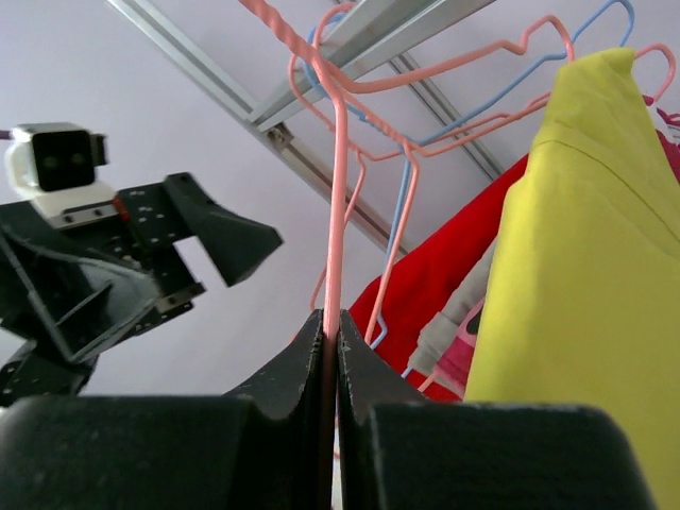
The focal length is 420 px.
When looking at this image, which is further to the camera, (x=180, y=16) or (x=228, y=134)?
(x=228, y=134)

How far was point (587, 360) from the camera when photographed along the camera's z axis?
0.538 ft

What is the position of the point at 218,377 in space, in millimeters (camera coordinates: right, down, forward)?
(-234, 229, 799)

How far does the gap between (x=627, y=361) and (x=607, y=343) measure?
0.01m

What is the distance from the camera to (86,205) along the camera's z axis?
28.6cm

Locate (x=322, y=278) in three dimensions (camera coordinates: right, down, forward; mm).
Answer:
(-34, 39, 809)

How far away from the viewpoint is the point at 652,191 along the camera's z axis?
210 millimetres

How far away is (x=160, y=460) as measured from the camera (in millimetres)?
31

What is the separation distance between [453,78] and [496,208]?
0.48 meters

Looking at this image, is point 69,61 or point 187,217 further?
point 69,61

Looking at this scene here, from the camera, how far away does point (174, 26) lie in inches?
22.31

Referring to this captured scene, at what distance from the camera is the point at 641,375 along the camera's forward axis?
6.62 inches

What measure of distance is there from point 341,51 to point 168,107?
524 mm

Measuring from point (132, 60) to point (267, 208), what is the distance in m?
0.31

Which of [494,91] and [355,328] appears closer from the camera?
[355,328]

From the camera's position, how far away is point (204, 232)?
0.31 m

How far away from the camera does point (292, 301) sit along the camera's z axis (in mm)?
813

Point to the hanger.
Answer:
(337,213)
